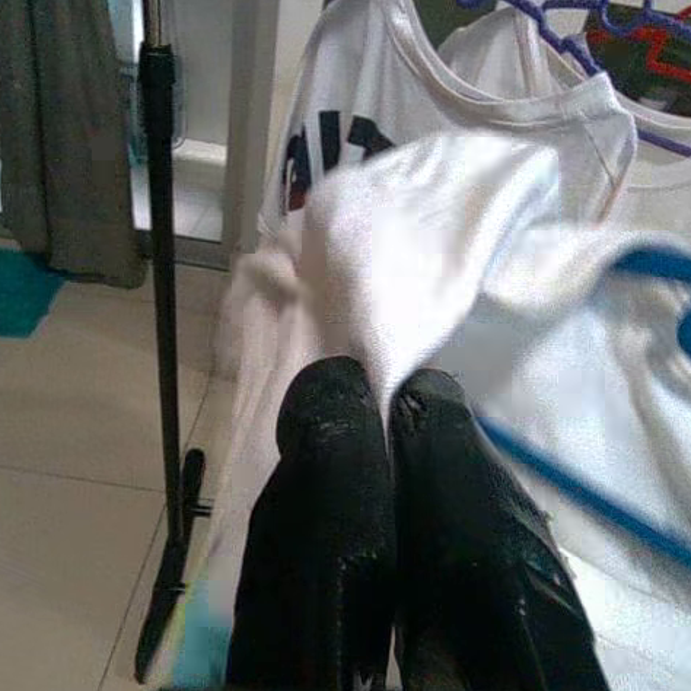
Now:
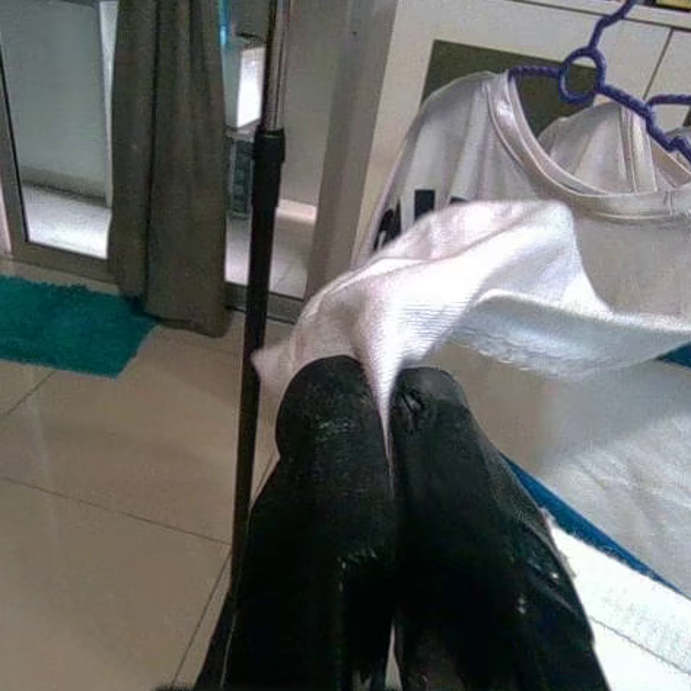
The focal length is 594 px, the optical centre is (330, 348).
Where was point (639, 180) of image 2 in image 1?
[535, 85]
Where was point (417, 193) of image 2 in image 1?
[321, 115]
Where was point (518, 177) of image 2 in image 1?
[416, 89]
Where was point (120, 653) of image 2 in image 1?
[64, 610]
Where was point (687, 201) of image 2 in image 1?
[578, 104]
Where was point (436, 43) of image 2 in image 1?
out of view
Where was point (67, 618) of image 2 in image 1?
[4, 584]
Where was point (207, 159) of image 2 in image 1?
[101, 96]
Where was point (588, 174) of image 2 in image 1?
[487, 83]
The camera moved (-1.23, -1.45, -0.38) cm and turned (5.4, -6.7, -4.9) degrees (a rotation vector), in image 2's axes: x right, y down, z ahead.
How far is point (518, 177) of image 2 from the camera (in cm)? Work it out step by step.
In image 1: (416, 89)
Lens distortion: small
Corrected for the turn = (416, 89) rotated by (-5.4, 6.7, 4.9) degrees = (504, 159)
Disparity in y = 159 - 177 = -18 px
Pixels from centre = 159 - 348 = -189 px
Depth = (focal length * move down - pixels from centre * move ahead) / disparity = (594 * (-1.45) - (-189) * (-0.38)) / (-18) = (-861.3 - 71.82) / (-18) = -933.12 / (-18) = 51.8 cm
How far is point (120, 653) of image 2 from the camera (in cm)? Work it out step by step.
In image 1: (64, 610)
Lens distortion: small
Corrected for the turn = (64, 610) rotated by (-5.4, 6.7, 4.9) degrees = (111, 644)
Disparity in x = 111 - 120 = -9 px, too small to triangulate
Depth by eye ~ 85.7 cm
